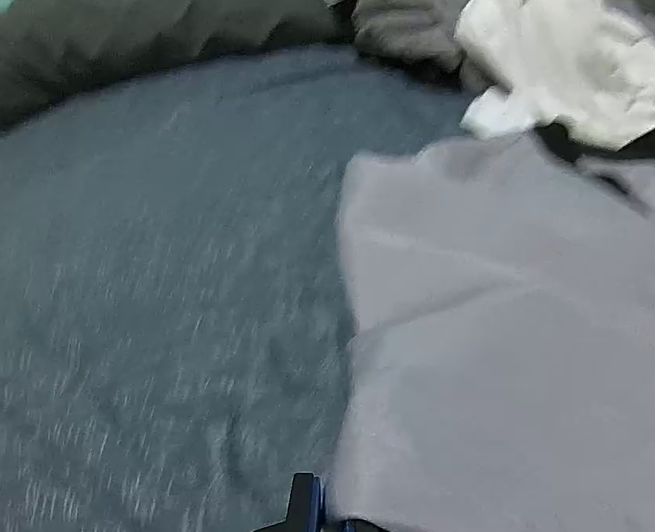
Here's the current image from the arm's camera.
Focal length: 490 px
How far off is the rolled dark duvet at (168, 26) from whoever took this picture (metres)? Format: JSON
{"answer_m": 0.640}

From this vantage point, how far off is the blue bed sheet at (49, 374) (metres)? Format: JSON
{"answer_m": 0.226}

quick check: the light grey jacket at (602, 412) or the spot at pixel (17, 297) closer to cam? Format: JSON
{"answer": "light grey jacket at (602, 412)"}

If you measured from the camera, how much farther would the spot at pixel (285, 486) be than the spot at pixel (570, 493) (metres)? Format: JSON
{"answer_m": 0.034}

